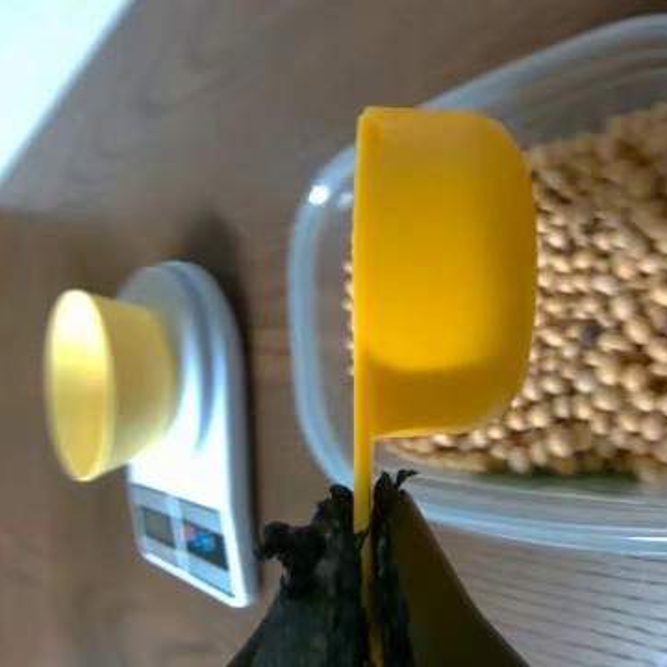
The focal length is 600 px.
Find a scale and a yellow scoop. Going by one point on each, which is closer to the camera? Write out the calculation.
Scale: at (188, 475), depth ≈ 39.2 cm
Yellow scoop: at (441, 184), depth ≈ 9.8 cm
Compare the depths: 9.8 < 39.2
Closer to the camera: yellow scoop
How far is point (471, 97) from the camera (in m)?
0.16
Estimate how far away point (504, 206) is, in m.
0.10
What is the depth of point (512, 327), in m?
0.10
